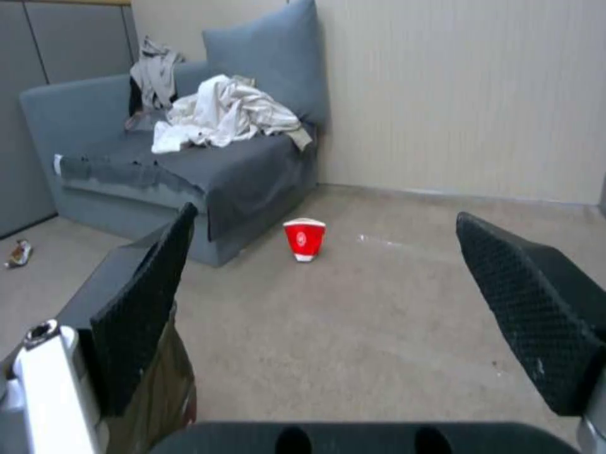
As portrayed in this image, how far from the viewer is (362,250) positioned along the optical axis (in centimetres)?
109.7

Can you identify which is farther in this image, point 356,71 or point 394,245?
point 356,71

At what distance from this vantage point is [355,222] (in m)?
1.27

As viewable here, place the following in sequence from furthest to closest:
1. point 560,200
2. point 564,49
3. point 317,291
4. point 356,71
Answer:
point 356,71 > point 560,200 > point 564,49 > point 317,291

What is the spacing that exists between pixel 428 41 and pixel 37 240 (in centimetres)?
201.4

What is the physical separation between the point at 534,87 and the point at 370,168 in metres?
0.67

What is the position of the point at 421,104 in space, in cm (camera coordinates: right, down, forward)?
(49.9, -39.6, 130.8)

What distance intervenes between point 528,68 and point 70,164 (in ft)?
6.51

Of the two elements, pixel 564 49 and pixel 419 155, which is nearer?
pixel 564 49

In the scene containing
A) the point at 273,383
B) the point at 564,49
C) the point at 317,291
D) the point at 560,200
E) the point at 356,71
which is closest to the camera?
the point at 273,383

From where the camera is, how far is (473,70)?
117.8 centimetres

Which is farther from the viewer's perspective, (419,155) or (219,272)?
(419,155)

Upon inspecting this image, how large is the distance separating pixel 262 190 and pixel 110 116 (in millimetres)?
1282

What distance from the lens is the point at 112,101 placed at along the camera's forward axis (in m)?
1.88

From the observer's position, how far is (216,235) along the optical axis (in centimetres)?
104.8

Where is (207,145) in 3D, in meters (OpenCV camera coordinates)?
(-0.400, -0.260, 1.286)

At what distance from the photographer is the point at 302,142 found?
1360mm

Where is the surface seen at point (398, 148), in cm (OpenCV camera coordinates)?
(43.0, -27.6, 141.0)

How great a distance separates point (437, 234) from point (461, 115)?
41.4 cm

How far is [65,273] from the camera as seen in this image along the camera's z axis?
4.141 ft

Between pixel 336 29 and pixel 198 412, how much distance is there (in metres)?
1.27

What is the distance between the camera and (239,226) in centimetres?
115.8

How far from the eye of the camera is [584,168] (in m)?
1.10
